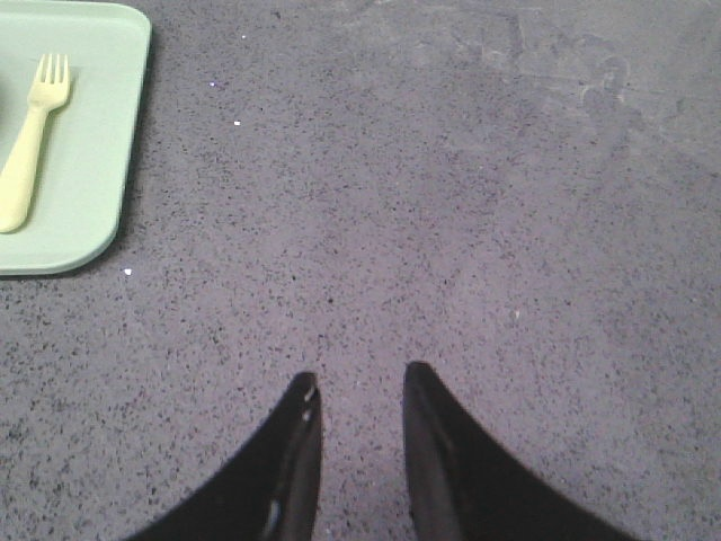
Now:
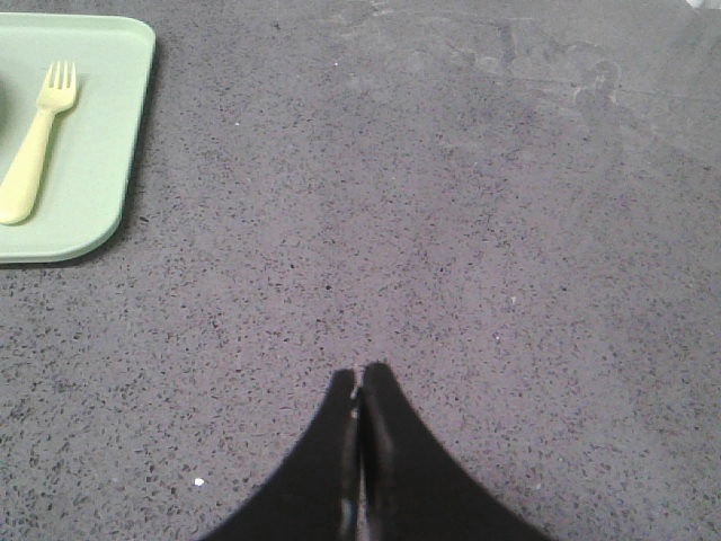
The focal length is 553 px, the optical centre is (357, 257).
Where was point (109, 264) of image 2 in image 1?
[107, 275]
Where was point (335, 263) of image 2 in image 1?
[337, 274]
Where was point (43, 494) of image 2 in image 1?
[44, 517]
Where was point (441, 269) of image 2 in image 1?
[444, 282]
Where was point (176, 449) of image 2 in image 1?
[177, 470]
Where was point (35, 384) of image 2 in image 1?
[33, 403]
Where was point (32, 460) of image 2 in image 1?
[32, 482]
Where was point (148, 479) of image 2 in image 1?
[149, 502]
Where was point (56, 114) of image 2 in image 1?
[49, 112]
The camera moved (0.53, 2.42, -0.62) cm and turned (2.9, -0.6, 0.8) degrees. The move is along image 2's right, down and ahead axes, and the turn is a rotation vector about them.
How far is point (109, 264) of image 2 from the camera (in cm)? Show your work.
Same point in image 1: (107, 275)
Lens distortion: small
With the camera's turn undone = (107, 275) rotated by (-2.9, 0.6, -0.8) degrees = (114, 306)
Disparity in y = 306 - 264 = 42 px
Pixels from centre = 306 - 257 = 49 px
Depth = (focal length × move down - pixels from centre × move ahead) / disparity = (553 × 2.42 - 49 × (-0.62)) / 42 = (1338.26 - (-30.38)) / 42 = 1368.64 / 42 = 32.6 cm
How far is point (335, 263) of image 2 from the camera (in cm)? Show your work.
Same point in image 1: (337, 274)
Lens distortion: small
With the camera's turn undone = (337, 274) rotated by (-2.9, 0.6, -0.8) degrees = (343, 302)
Disparity in y = 302 - 263 = 39 px
Pixels from centre = 302 - 257 = 45 px
Depth = (focal length × move down - pixels from centre × move ahead) / disparity = (553 × 2.42 - 45 × (-0.62)) / 39 = (1338.26 - (-27.9)) / 39 = 1366.16 / 39 = 35.0 cm
